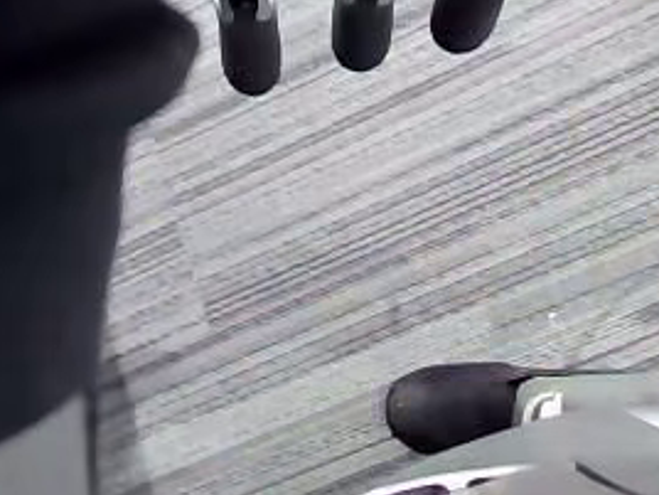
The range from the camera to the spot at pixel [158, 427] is 66.2 cm.
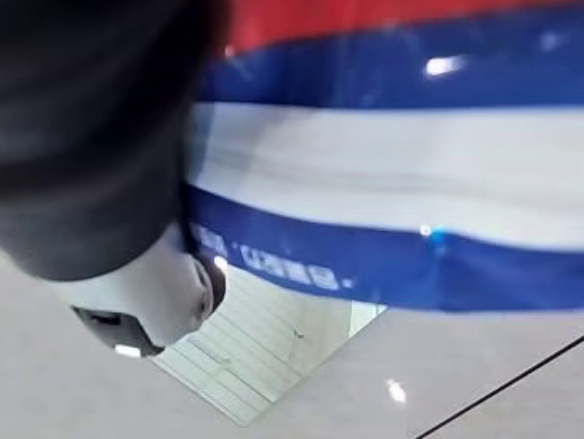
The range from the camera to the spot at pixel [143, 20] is 5.7 cm.
